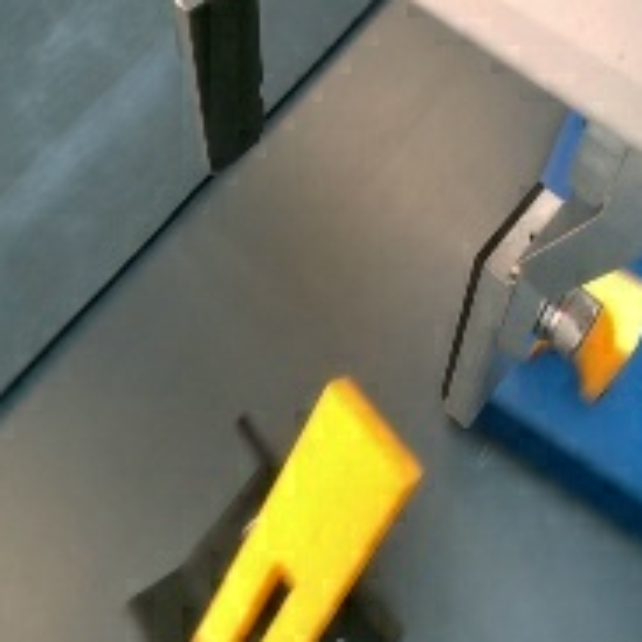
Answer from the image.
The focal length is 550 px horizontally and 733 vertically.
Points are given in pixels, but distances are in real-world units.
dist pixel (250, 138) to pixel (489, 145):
323 mm
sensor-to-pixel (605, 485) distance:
305 mm
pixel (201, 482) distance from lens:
366 mm
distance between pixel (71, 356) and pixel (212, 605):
182 mm
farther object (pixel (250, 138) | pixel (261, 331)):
pixel (261, 331)
